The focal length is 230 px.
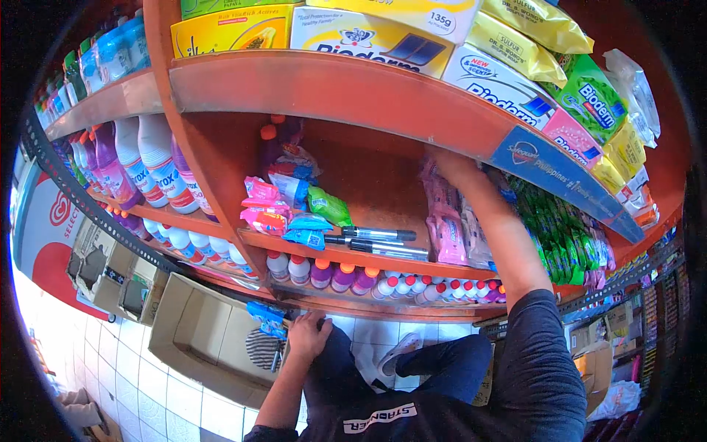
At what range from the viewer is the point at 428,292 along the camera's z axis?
1.879 ft

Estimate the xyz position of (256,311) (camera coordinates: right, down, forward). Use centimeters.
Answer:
(-29.1, 25.9, 57.3)

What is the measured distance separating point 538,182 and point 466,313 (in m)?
0.971

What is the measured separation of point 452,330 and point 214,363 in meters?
1.096

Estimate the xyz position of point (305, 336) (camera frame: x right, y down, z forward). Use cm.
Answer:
(-10.9, 24.2, 42.5)

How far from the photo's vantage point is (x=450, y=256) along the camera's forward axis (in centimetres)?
36.2

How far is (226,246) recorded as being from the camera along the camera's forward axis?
0.451 metres

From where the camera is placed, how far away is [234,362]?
26.74 inches

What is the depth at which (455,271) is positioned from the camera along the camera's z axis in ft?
1.211

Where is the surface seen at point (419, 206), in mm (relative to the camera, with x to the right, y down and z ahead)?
(129, -32, 452)

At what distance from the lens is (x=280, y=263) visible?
0.507m

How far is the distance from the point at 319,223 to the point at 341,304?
0.657 meters

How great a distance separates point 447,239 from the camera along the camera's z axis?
0.376m

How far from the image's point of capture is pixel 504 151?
0.148 meters

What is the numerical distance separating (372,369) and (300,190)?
809 millimetres

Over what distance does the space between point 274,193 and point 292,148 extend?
105 mm

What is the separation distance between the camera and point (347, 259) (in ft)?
1.559

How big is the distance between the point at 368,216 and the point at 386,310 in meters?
0.606
